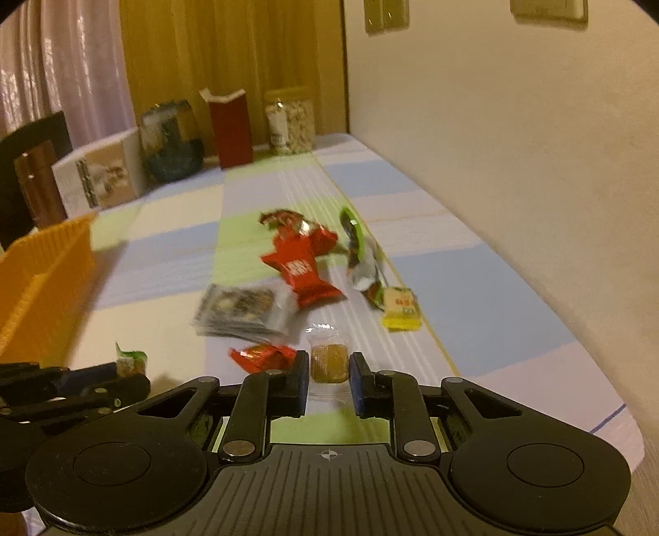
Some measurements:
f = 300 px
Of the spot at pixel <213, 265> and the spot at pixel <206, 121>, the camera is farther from the spot at pixel <206, 121>.
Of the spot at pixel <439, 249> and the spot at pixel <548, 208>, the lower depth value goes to the spot at pixel <548, 208>.
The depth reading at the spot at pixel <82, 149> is 46.6cm.
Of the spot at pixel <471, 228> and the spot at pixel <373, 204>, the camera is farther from the spot at pixel <373, 204>.
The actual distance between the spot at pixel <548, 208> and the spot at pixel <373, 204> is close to 22.6cm.
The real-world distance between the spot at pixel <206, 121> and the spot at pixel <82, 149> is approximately 30.3cm.
